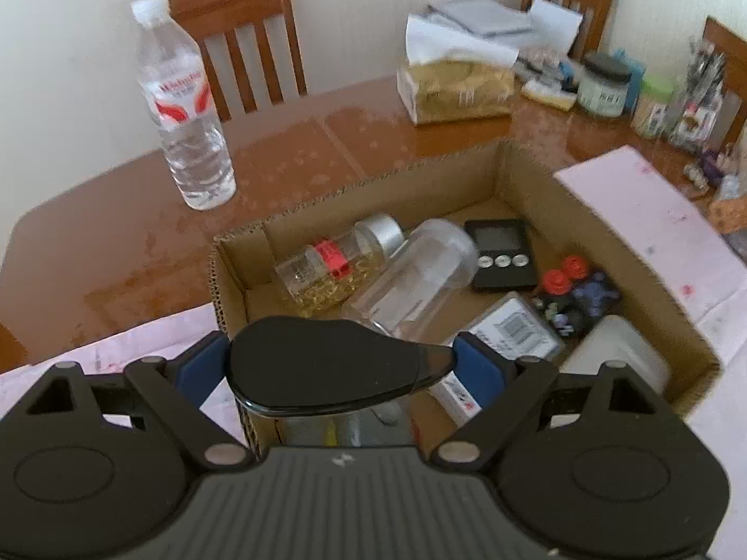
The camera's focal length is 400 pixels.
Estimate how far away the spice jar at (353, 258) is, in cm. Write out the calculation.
True size ≈ 9.2 cm
Opposite edges: (283, 294), (403, 234)
Apparent size = √((403 - 283)² + (294 - 234)²) = 134 px
Depth = focal length · true size / apparent size = 400 · 9.2 / 134 = 27.5 cm
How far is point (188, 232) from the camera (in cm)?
37.6
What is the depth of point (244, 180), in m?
0.422
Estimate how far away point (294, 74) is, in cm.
107.7
